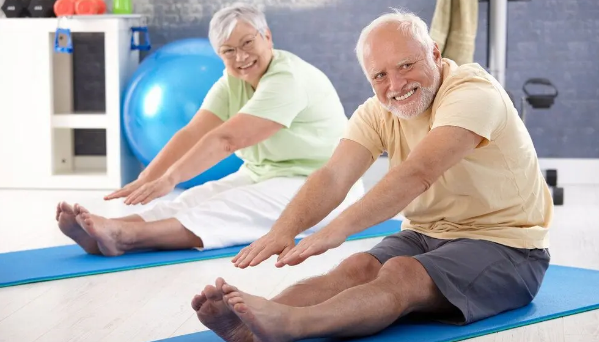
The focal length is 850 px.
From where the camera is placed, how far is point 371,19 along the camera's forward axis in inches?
218

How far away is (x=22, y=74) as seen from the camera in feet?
17.3

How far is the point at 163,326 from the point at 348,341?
0.56 m

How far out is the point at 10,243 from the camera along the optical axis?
3529 mm

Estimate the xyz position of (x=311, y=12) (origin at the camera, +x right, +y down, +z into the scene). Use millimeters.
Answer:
(78, -1032, 5562)

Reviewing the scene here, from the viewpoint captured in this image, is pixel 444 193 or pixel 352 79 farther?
pixel 352 79

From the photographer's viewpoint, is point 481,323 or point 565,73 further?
point 565,73

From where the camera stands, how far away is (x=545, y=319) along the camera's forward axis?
2282 millimetres

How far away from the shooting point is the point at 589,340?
2147 mm

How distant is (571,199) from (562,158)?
0.71 meters

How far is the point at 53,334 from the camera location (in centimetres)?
224

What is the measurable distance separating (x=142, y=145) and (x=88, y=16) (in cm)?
90

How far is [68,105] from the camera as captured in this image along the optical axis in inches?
223

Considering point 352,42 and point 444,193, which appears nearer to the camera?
point 444,193

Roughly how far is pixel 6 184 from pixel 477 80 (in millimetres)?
3963

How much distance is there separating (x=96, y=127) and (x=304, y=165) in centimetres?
216

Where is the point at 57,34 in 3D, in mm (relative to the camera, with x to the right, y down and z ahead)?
(-1453, -819, 5124)

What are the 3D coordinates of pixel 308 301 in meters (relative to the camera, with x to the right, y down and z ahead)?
(0.02, 0.32, 2.07)

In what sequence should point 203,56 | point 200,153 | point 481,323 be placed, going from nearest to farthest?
point 481,323 < point 200,153 < point 203,56

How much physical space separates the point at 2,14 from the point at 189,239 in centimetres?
316

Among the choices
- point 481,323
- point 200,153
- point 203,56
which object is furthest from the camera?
point 203,56

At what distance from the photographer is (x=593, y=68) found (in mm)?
5353

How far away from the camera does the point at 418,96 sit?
7.15 ft
